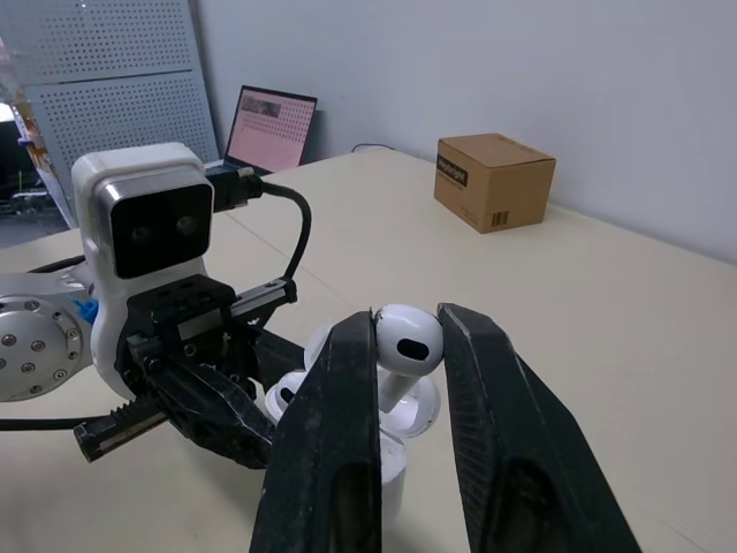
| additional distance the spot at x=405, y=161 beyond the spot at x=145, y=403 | 25.0 inches |
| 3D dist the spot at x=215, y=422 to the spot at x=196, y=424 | 0.5 inches |
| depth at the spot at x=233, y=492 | 11.4 inches |
